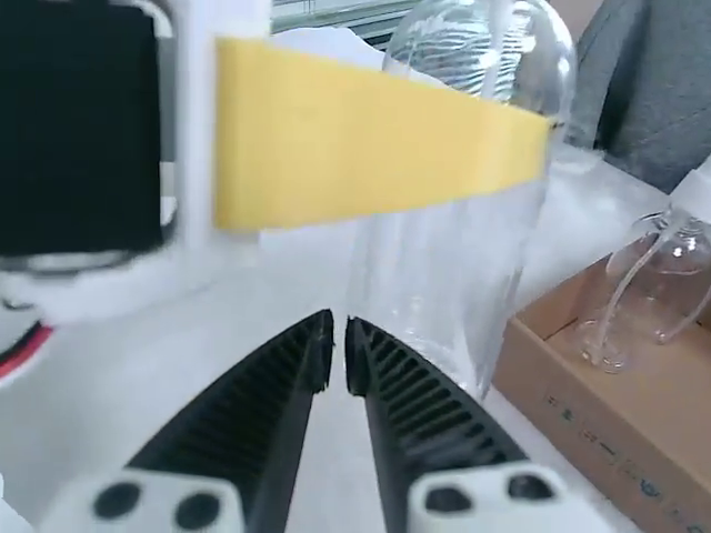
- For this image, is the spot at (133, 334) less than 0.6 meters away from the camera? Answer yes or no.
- Yes.
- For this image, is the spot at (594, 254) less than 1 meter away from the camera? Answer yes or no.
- Yes.
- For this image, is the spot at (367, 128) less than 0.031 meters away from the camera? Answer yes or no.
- No.
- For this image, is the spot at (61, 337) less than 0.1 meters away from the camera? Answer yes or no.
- No.
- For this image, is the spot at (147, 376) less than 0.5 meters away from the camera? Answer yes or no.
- Yes.
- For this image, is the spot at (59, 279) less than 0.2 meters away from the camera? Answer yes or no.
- Yes.
